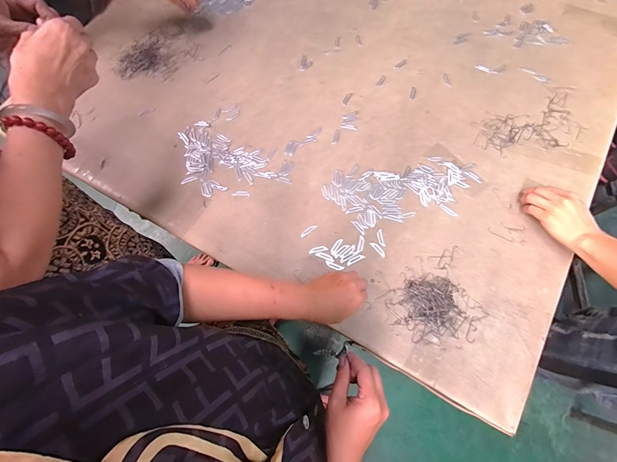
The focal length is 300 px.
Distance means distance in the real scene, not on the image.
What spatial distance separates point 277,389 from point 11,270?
0.953 ft

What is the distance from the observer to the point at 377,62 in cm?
70.0

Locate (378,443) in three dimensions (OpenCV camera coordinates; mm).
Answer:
(275, 830, 1163)

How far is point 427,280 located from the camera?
0.529 metres

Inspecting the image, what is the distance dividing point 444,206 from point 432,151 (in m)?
0.124

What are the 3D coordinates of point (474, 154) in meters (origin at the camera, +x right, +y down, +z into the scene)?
(0.339, -0.157, 0.608)

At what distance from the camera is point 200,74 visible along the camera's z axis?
2.320 feet

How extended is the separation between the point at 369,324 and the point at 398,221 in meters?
0.200

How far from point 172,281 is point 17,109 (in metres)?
0.236

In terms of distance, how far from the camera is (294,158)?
627 mm

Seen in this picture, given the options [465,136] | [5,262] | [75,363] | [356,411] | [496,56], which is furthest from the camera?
[496,56]

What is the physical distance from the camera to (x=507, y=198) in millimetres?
575

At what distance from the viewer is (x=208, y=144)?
64.7cm

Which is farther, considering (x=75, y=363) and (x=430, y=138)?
(x=430, y=138)

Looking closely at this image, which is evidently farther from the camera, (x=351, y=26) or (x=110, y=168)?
(x=351, y=26)

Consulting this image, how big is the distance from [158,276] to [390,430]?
1.214 meters

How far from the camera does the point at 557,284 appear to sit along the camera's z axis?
1.723ft

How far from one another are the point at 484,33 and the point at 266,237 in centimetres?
71.6

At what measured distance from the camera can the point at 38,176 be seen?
31.2 cm

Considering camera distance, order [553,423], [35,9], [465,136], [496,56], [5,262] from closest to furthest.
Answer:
[5,262], [35,9], [465,136], [496,56], [553,423]

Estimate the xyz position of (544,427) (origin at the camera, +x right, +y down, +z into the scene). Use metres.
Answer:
(0.927, 0.771, 1.166)

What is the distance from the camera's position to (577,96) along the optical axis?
646 mm
